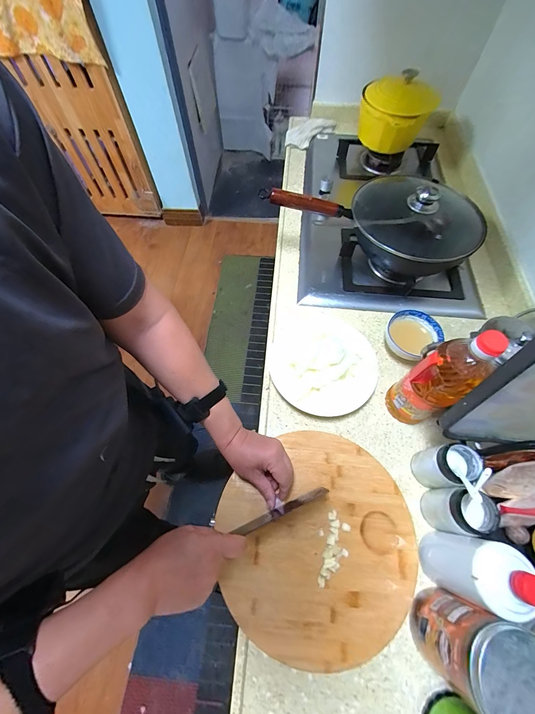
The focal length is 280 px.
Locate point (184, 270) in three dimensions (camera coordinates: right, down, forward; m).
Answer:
(-0.535, -0.558, 1.842)

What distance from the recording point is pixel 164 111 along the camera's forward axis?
1.399 meters

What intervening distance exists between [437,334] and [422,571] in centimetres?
43.3

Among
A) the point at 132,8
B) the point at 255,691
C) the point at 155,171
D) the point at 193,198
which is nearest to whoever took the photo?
the point at 255,691

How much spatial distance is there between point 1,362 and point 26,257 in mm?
73

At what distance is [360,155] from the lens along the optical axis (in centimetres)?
92.3

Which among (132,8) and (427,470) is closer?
(427,470)

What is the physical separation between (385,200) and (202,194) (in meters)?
1.602

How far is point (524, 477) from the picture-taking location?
413 millimetres

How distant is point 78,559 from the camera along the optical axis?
36.1 centimetres

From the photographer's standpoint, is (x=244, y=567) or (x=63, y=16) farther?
(x=63, y=16)

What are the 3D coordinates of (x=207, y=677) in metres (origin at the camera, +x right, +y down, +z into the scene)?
(-0.210, 1.118, 0.994)

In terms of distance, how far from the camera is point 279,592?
1.401 feet

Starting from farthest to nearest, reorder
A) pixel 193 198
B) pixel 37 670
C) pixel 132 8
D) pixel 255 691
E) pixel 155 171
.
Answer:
pixel 193 198 → pixel 155 171 → pixel 132 8 → pixel 255 691 → pixel 37 670

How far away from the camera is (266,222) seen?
1957 millimetres

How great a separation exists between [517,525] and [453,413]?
0.671ft

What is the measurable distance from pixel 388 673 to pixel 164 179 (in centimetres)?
215.0

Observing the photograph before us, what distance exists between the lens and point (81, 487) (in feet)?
0.932

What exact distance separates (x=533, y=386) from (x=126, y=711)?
1557 mm

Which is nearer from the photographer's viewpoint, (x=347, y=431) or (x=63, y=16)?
(x=347, y=431)

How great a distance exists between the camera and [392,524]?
470 mm

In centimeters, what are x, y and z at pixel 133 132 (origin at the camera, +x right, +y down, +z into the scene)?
(-70.1, -116.9, 148.6)

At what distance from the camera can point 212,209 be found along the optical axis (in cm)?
216.9
